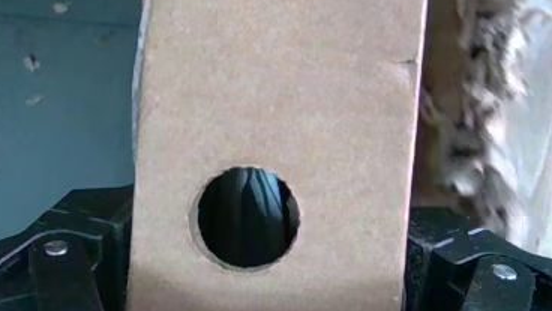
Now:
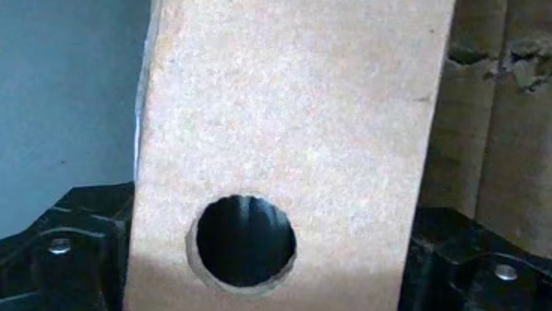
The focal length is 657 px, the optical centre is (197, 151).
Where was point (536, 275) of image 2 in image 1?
on the gripper
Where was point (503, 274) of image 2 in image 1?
on the gripper
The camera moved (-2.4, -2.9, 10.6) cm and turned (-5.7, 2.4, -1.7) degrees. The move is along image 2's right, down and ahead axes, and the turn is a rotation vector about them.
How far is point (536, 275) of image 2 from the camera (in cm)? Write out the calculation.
In image 1: it moves with the camera, so can't triangulate
Estimated depth ≈ 11.1 cm
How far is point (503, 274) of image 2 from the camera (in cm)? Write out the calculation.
In image 1: it moves with the camera, so can't triangulate
Estimated depth ≈ 11.1 cm
